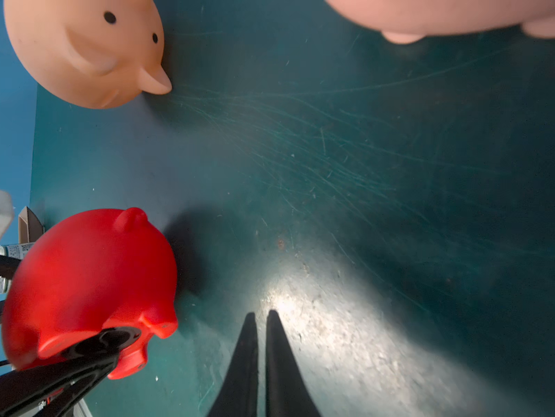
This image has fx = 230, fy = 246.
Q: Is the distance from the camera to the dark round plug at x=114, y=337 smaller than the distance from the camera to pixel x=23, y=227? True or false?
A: True.
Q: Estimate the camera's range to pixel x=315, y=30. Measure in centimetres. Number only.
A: 14
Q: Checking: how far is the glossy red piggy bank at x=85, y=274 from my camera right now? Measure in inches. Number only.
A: 5
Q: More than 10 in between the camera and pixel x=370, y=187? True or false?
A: False.
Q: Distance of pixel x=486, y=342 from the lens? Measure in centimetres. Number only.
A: 10
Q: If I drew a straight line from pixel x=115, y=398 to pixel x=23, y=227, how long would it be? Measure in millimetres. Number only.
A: 396
